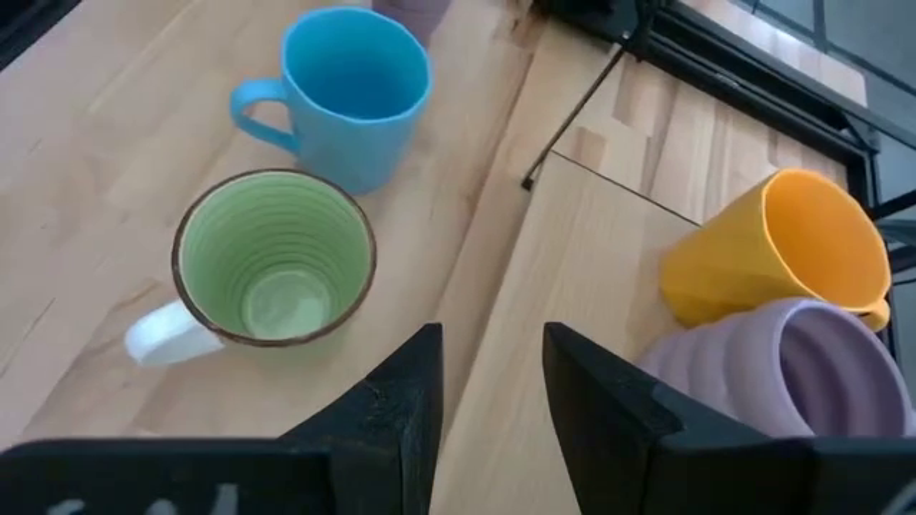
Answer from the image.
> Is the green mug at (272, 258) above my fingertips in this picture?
yes
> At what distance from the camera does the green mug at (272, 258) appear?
28.1 centimeters
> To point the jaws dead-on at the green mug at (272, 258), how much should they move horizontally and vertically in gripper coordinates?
12.1 centimeters left / 4.2 centimeters down
